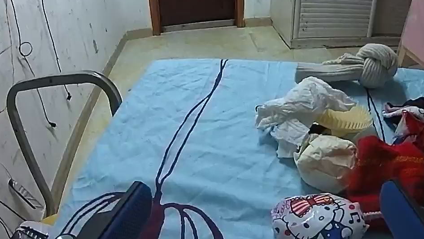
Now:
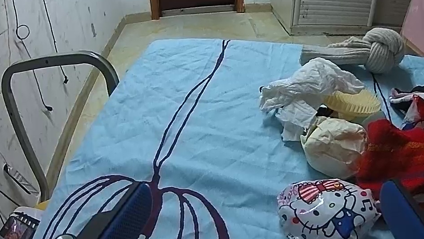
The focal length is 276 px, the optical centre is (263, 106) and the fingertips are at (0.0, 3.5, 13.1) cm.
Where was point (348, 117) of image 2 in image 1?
[340, 133]
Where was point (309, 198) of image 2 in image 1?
[300, 212]
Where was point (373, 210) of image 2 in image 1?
[361, 222]
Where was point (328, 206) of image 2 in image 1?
[318, 219]
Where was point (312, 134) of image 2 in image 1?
[304, 152]
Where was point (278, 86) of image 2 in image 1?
[273, 105]
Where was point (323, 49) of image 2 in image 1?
[318, 66]
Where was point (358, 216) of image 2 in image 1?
[346, 228]
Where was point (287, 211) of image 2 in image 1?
[279, 224]
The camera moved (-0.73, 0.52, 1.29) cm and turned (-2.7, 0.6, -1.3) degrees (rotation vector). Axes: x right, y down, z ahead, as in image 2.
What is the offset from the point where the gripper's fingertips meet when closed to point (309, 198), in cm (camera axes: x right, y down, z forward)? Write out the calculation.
Match in image 1: (300, 212)
Lens distortion: small
Corrected for the turn = (300, 212) rotated by (2.7, -0.6, 1.3) degrees = (294, 198)
Disparity in x = 294 - 309 = -15 px
Pixels from centre = 294 - 263 = 31 px
Depth = (focal length * move right - pixels from centre * move ahead) / disparity = (276 * (-0.73) - 31 * 1.29) / (-15) = (-201.48 - 39.99) / (-15) = -241.47 / (-15) = 16.1 cm
Right of the camera ≈ 2.8 cm
Down from the camera ≈ 5.6 cm
Offset = (right, down, depth) - fingertips = (2.8, 5.6, 16.1) - (0.0, 3.5, 13.1) = (2.8, 2.1, 3.0) cm
Between the fingers? no
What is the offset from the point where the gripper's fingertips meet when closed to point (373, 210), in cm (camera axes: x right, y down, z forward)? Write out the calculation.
Match in image 1: (361, 222)
Lens distortion: too large to triangulate
Depth by eye ≈ 15.2 cm
Right of the camera ≈ 6.8 cm
Down from the camera ≈ 6.4 cm
Offset = (right, down, depth) - fingertips = (6.8, 6.4, 15.2) - (0.0, 3.5, 13.1) = (6.8, 2.9, 2.1) cm
Between the fingers? no
